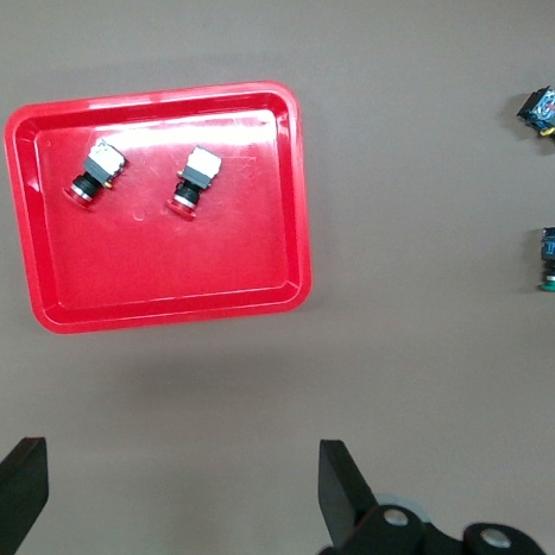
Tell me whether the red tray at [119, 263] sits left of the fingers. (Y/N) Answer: Y
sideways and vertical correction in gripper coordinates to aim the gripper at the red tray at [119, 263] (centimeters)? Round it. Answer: left by 11 / up by 4
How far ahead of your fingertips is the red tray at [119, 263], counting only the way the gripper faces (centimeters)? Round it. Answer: 40
